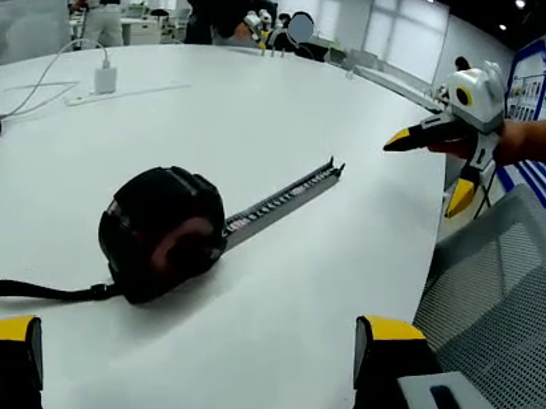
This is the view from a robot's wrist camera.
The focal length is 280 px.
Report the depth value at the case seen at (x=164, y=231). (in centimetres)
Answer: Approx. 14.5 cm
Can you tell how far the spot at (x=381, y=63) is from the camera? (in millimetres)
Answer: Approx. 4393 mm
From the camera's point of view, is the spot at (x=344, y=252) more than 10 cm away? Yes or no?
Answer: Yes
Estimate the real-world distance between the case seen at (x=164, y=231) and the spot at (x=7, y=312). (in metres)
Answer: Approx. 0.136 m
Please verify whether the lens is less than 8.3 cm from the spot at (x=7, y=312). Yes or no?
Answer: No
